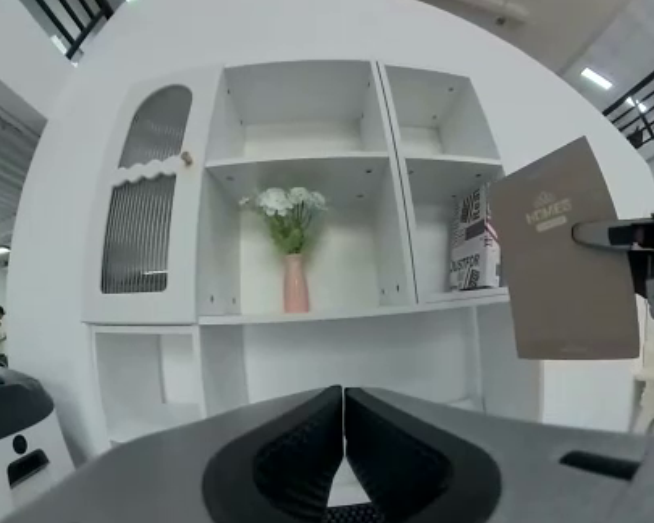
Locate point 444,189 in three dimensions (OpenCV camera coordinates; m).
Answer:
(0.320, -0.199, 0.612)

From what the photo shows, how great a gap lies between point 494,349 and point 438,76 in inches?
30.52

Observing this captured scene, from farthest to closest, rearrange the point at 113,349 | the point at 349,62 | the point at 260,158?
the point at 113,349, the point at 349,62, the point at 260,158

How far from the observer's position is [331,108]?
0.703 metres

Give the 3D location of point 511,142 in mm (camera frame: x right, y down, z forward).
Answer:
(718, -477, 767)

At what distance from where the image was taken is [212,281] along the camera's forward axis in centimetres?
48.2

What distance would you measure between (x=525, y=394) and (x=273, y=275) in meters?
0.719

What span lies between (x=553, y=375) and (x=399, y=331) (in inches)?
25.97

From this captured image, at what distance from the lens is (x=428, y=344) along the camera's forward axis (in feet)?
2.086

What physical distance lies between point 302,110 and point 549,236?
732mm

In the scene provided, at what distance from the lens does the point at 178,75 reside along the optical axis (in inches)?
20.06

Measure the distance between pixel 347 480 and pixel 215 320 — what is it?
571 mm

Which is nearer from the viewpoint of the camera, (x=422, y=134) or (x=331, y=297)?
(x=331, y=297)

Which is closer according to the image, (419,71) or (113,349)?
(419,71)

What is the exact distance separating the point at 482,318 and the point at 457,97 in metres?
0.674

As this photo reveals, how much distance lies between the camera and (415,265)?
43.7 centimetres

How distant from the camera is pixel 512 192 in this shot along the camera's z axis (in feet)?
0.991

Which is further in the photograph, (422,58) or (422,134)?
(422,58)

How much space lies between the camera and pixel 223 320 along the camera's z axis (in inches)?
16.52

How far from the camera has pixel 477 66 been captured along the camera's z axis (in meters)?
0.848

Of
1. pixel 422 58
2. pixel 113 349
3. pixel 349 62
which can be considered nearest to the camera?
pixel 349 62

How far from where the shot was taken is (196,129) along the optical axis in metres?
0.470

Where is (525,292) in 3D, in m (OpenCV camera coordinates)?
(0.290, 0.044, 0.293)
